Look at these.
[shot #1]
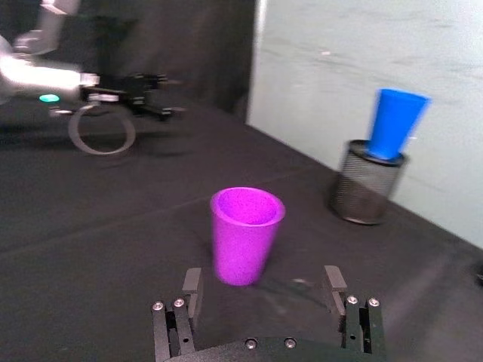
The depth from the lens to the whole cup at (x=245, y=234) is 25.0cm.
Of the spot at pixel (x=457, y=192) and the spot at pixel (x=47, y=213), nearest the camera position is the spot at pixel (x=47, y=213).
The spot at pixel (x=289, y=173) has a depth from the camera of 53.6cm.
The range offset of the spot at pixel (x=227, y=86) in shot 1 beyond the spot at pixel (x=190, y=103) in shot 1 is 19.4cm.
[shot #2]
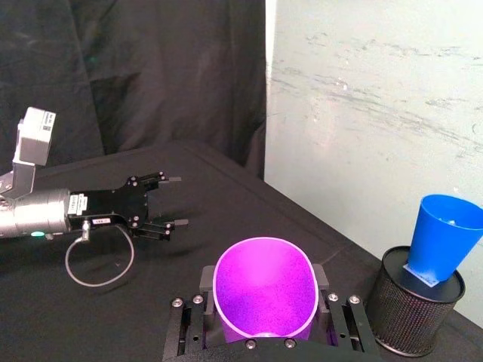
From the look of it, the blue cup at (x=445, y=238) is 29.0cm from the camera.
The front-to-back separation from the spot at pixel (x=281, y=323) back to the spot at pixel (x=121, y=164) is 58.1cm.
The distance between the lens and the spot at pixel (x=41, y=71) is 63.8cm.
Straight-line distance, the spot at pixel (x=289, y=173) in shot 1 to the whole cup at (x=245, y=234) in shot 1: 30.3cm.
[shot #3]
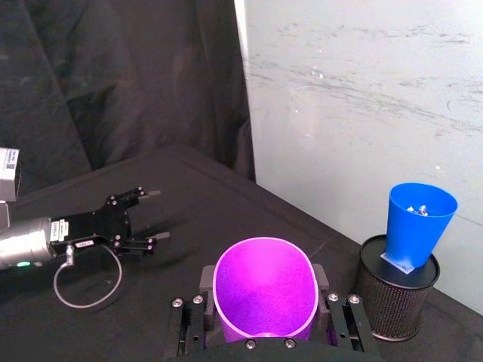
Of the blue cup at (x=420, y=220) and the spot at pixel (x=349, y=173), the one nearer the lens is the blue cup at (x=420, y=220).
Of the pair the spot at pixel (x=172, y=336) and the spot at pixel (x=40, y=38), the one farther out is the spot at pixel (x=40, y=38).
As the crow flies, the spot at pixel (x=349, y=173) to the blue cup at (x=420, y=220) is 52.8cm.
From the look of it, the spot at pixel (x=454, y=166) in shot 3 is 57.5cm from the camera.
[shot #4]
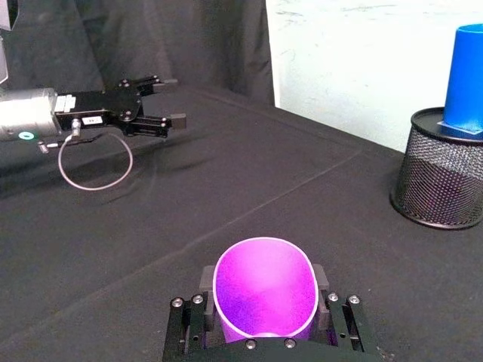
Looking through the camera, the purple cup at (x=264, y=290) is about 17.1cm away.
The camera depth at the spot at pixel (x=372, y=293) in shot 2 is 36.6cm.
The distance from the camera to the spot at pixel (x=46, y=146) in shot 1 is 49.6cm.
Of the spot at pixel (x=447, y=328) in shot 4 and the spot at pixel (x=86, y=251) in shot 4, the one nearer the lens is the spot at pixel (x=447, y=328) in shot 4.
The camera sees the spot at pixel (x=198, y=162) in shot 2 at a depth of 76.4cm.
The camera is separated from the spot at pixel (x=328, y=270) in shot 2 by 46.0cm.
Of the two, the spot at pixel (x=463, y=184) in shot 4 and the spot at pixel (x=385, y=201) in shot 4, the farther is the spot at pixel (x=385, y=201) in shot 4.
